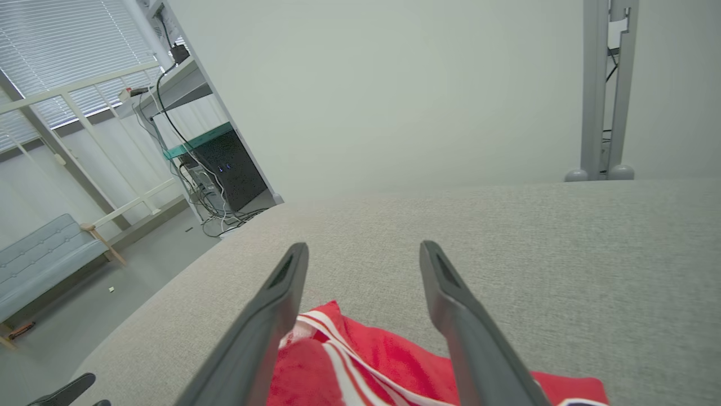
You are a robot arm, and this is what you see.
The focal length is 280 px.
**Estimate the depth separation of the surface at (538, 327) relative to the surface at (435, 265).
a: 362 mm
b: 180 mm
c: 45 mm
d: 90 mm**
d: 90 mm

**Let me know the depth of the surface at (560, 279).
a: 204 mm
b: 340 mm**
a: 204 mm

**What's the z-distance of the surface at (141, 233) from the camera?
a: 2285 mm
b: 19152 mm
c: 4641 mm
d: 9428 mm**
a: 2285 mm

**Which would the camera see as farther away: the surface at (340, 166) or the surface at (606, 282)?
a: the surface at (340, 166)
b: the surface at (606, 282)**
a: the surface at (340, 166)

